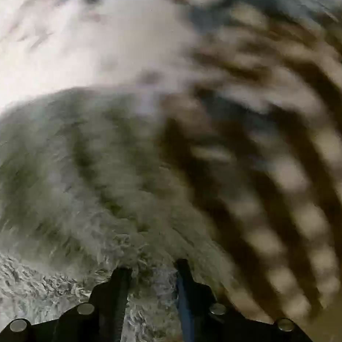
> In this picture, how far from the camera is the spot at 5,296 in meters?
Roughly 0.092 meters
> Find the depth of the grey pants located at 65,178. Report lengths in meters.
Roughly 0.103 meters
> Looking at this photo, what's the depth of the spot at 60,129 in meters?
Roughly 0.107 meters
> What is the depth value of the spot at 71,162 in meters?
Roughly 0.104 meters
> What's the length of the vector from the grey pants located at 65,178 to the spot at 155,329 in meters?
Roughly 0.089 meters
> the spot at 123,275 further than 0.06 meters from cam
Return a boolean.
True
> I want to know how far the spot at 51,283 is from the spot at 5,296. Report lengths in meters.
Roughly 0.038 meters
